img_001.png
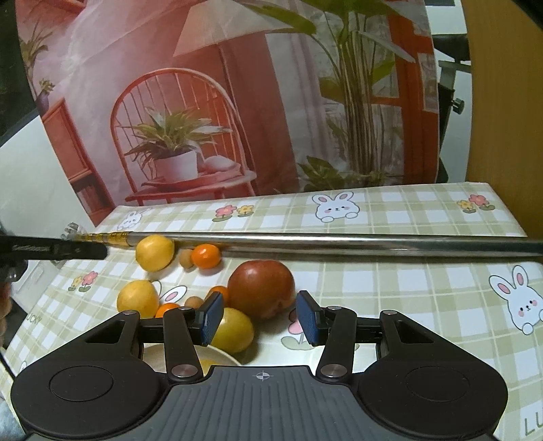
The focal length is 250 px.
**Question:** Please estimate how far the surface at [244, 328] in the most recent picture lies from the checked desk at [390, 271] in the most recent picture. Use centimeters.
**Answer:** 17.9 cm

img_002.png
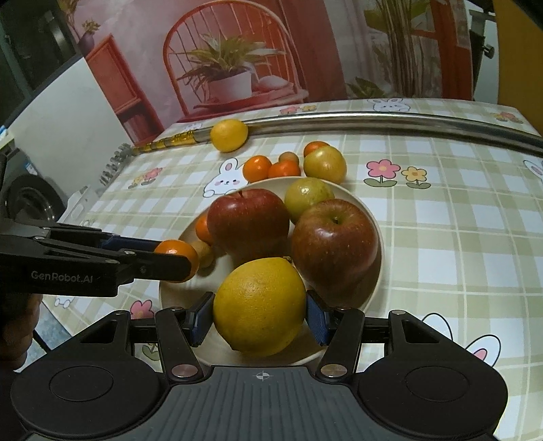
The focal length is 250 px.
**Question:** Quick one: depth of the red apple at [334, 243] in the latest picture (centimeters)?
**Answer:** 15.5 cm

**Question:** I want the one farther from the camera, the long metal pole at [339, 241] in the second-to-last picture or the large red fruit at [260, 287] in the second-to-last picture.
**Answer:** the long metal pole

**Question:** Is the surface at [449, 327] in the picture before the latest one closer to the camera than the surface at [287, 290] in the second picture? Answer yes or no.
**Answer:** no

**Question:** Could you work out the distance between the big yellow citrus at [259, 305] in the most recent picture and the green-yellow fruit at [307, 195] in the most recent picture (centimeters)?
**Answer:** 12.6 cm

